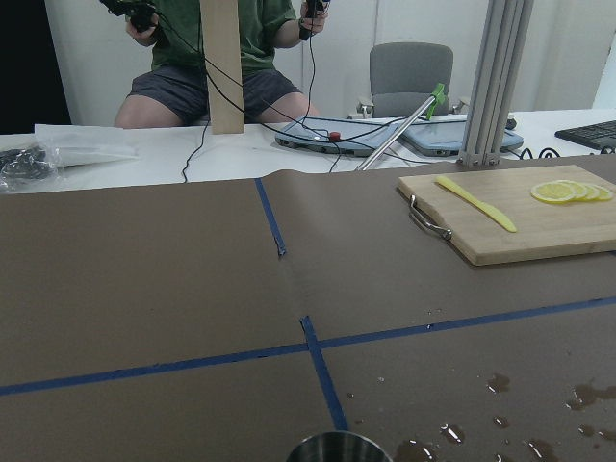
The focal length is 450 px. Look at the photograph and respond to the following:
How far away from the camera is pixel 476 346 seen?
0.404m

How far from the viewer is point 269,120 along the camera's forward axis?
58.98 inches

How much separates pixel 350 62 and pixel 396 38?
0.954ft

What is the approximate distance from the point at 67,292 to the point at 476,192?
1.783 feet

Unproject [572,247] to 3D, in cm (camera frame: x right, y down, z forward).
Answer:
(31.5, 1.7, 53.4)

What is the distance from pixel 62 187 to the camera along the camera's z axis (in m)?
0.930

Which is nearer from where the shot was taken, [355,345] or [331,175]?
[355,345]

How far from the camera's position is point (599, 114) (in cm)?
156.9

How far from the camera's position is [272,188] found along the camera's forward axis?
2.300ft

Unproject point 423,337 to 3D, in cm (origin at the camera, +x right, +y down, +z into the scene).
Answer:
(10.5, 9.5, 41.2)

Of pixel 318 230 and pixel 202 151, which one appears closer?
pixel 318 230

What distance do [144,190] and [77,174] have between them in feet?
1.390

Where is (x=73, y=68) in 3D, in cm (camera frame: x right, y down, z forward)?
(-119.4, -83.8, 227.0)

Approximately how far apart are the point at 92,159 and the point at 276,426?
3.031 ft

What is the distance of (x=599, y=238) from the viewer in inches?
21.43

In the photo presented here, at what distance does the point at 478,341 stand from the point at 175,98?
4.263 ft

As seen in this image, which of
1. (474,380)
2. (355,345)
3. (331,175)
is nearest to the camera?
(474,380)

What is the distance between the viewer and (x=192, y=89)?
1490 millimetres

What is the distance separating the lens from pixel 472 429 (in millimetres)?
327

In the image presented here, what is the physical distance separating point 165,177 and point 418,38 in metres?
2.111

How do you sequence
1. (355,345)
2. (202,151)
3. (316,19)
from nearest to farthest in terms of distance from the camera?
1. (355,345)
2. (202,151)
3. (316,19)

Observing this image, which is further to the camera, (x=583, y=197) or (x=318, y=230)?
(x=583, y=197)

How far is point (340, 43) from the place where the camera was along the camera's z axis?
8.293ft
